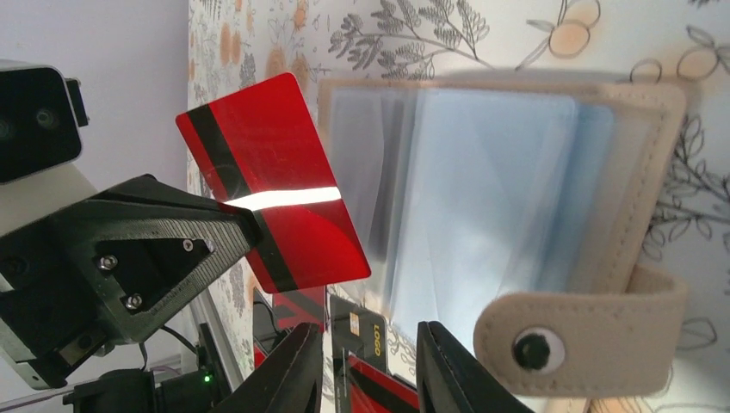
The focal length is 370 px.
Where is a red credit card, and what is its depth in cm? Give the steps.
Location: (250, 133)
Opposite edges: (233, 94), (310, 287)
Apparent size = √((310 - 233)² + (287 - 94)²) = 208 px
Actual size ≈ 8.4 cm
Distance = focal length · actual size / apparent size = 370 · 8.4 / 208 = 14.9 cm
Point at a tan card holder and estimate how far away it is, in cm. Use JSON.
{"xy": [609, 323], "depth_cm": 7.3}
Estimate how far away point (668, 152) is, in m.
0.082
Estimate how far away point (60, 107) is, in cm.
16.4
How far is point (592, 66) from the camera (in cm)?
9.4
